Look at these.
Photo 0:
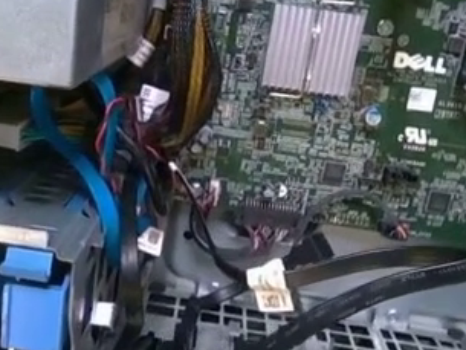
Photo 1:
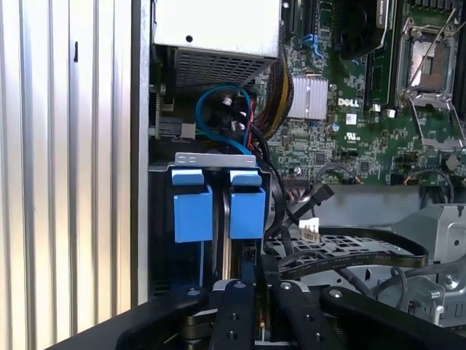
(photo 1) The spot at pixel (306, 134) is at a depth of 31.0cm.
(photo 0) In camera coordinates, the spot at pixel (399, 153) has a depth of 32.7cm.
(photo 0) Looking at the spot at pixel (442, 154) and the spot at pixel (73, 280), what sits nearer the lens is the spot at pixel (73, 280).
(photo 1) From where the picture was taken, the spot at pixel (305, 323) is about 8.7cm away.
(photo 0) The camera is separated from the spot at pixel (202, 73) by 23.9cm.
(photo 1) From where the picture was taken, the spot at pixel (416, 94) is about 33.2cm away.
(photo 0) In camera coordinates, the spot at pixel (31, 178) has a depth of 24.3cm.
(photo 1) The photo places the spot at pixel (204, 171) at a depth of 16.1cm.
